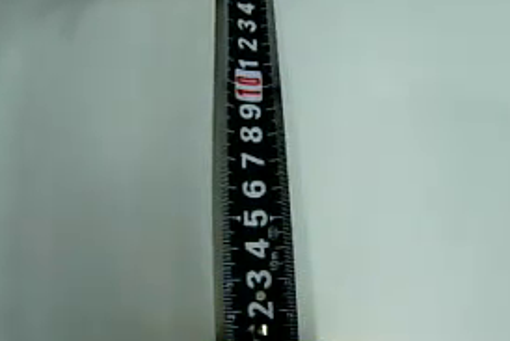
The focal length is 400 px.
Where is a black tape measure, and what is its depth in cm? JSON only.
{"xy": [257, 293], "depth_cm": 11.1}
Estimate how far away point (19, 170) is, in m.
0.15
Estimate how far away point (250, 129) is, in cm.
12.9
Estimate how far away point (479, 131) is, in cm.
14.9
